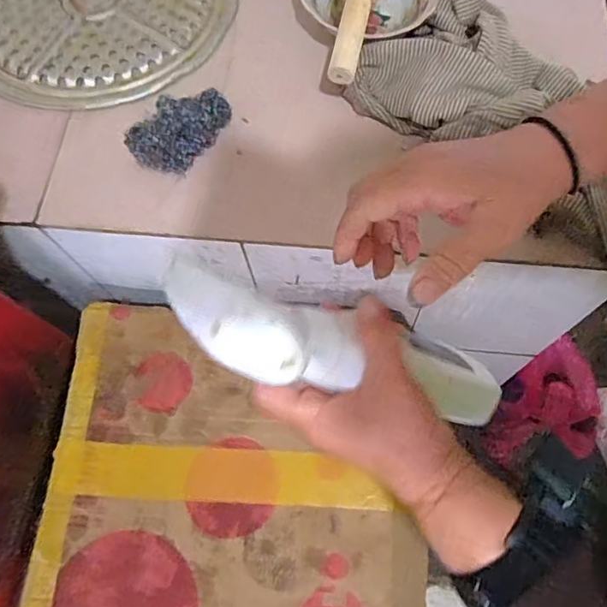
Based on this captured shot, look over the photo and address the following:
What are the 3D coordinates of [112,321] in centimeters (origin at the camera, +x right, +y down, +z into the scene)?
(-22.0, 1.9, 65.5)

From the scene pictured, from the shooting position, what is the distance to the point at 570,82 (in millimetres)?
521

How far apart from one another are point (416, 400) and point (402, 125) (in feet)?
1.18

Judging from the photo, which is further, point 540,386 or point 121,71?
point 540,386

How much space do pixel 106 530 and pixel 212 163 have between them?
1.319ft

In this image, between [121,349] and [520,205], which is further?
[121,349]

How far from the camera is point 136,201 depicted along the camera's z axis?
21.30 inches

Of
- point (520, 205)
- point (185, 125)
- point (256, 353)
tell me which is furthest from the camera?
point (185, 125)

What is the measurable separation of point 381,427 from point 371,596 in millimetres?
369

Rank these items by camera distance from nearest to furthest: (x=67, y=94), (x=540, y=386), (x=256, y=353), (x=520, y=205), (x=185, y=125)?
(x=256, y=353) < (x=520, y=205) < (x=185, y=125) < (x=67, y=94) < (x=540, y=386)

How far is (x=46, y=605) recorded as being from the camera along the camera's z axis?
0.58 metres

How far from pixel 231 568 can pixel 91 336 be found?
0.30 metres

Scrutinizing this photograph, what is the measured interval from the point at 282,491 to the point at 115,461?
0.19 meters

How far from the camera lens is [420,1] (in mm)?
575

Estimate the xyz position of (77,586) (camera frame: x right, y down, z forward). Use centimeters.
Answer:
(-22.4, 28.5, 58.2)

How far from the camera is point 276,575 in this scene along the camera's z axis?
56.9cm

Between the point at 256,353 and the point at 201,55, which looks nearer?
the point at 256,353

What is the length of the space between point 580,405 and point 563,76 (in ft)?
2.06

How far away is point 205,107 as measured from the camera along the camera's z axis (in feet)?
1.75

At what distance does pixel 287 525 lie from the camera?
584mm

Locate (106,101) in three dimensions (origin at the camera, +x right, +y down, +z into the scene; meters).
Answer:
(-0.207, -0.219, 0.584)

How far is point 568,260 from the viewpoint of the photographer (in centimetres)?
49.7

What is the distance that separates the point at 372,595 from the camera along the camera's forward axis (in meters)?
0.56
